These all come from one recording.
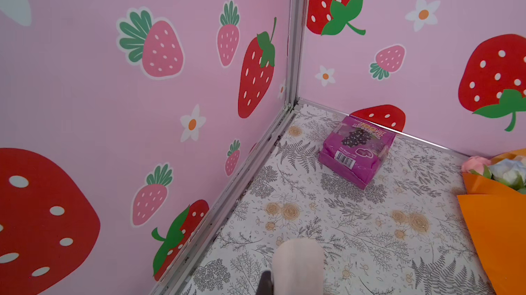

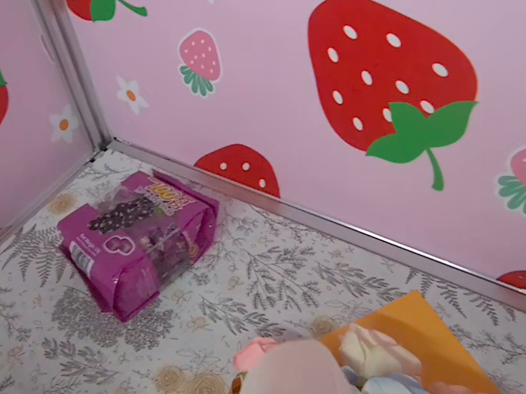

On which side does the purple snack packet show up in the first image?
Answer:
right
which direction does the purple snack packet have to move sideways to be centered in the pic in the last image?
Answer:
right
